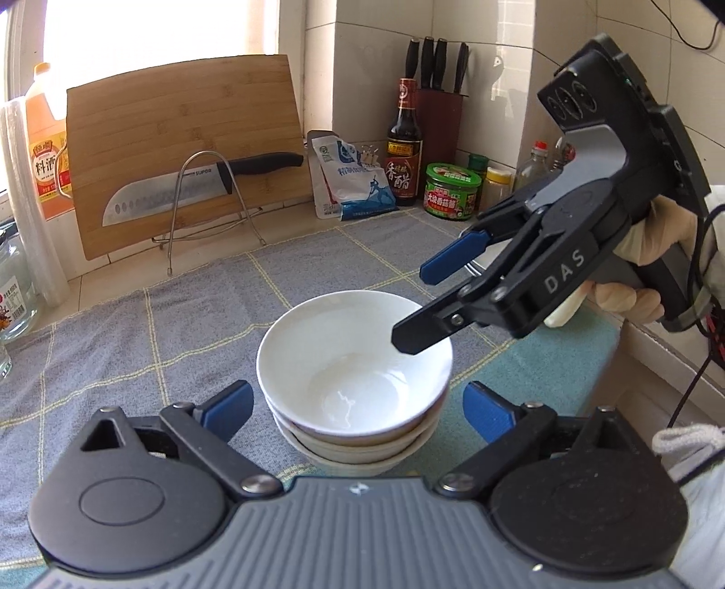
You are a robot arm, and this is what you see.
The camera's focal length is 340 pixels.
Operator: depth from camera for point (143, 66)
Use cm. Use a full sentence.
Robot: Seen from the camera, point (143, 66) lies at a depth of 40.4 centimeters.
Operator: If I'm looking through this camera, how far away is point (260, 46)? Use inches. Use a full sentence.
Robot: The estimated depth of point (260, 46) from the camera is 20.3 inches.
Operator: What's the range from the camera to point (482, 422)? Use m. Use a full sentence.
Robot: Point (482, 422) has a depth from the camera of 0.117 meters.
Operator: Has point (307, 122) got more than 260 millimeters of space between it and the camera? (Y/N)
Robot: Y.
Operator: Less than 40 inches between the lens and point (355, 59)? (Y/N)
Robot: Y.
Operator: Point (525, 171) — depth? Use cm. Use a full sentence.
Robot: The range from the camera to point (525, 171) is 50.2 centimeters.
